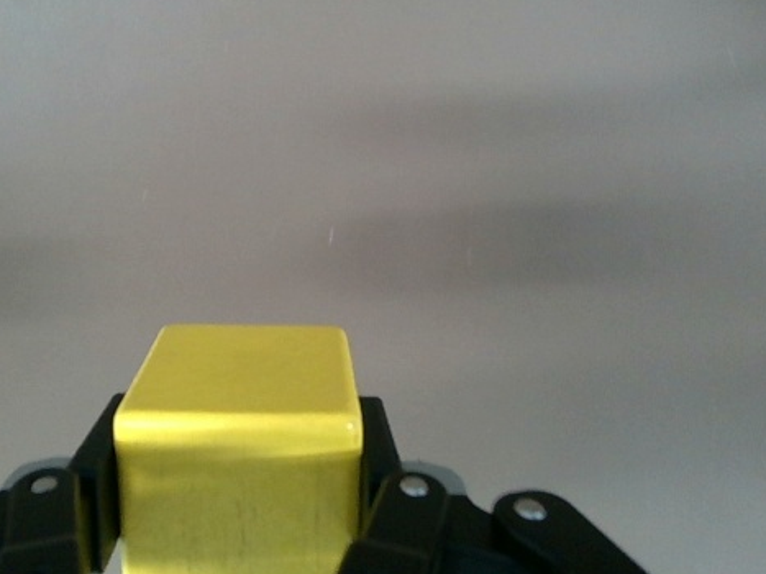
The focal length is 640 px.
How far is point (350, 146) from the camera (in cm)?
42.0
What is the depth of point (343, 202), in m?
0.43
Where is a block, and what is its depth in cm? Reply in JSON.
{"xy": [240, 419], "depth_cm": 13.1}
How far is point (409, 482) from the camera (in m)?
0.12
